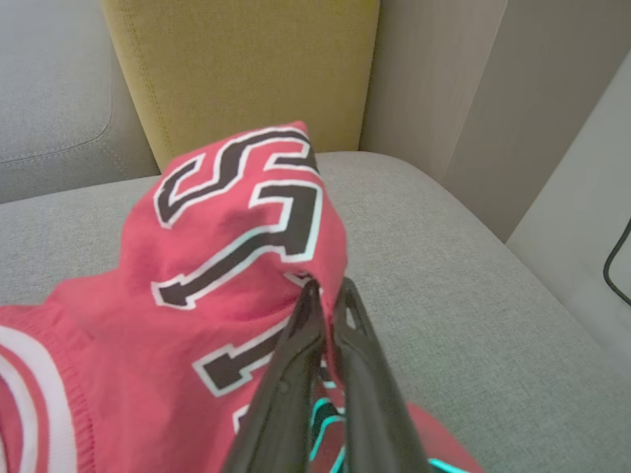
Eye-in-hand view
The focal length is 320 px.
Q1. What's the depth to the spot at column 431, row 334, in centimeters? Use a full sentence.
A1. From the lens, the spot at column 431, row 334 is about 19.7 cm away.

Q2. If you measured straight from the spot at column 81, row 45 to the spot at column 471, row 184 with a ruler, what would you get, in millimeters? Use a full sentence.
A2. From the spot at column 81, row 45 to the spot at column 471, row 184 it is 744 mm.

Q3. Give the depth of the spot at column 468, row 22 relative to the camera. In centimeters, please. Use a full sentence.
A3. Measured from the camera, the spot at column 468, row 22 is 32.2 cm away.

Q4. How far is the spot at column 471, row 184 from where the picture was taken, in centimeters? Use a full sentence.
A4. From the viewpoint of this photo, the spot at column 471, row 184 is 43.8 cm away.

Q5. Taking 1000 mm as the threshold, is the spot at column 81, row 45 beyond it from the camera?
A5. no

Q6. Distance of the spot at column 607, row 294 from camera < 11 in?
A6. no

